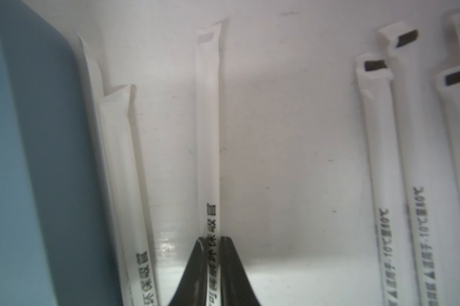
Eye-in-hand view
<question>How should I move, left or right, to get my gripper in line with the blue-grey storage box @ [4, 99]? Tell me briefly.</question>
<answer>For alignment with the blue-grey storage box @ [4, 99], the direction of travel is left.</answer>
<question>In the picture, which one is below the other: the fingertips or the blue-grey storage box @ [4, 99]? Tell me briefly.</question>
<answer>In the picture, the fingertips are below the blue-grey storage box @ [4, 99].</answer>
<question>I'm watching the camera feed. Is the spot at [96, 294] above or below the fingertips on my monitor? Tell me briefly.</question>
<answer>The spot at [96, 294] appears below the fingertips in the photo.</answer>
